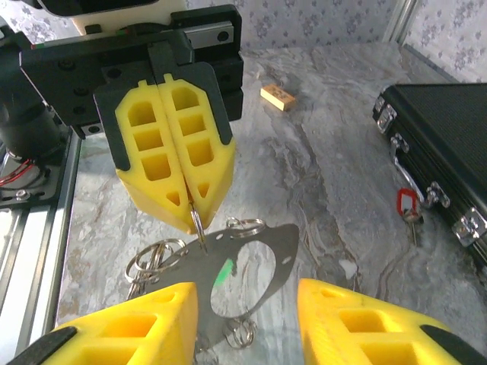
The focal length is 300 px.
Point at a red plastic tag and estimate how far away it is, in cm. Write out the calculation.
Pixel: (408, 201)
Opposite edges: (396, 202), (418, 200)
Size in the image = sqrt((418 - 396)**2 + (202 - 200)**2) = 22 px
Physical size ~ 3.0 cm
Distance = focal length * physical size / size in the image = 300 * 3.0 / 22 = 40.9 cm
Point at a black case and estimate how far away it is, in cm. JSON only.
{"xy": [434, 125], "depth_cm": 38.7}
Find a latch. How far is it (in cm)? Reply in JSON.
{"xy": [470, 227], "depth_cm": 31.4}
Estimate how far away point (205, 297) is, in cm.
29.0
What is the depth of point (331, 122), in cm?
49.3
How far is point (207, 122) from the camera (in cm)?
12.8
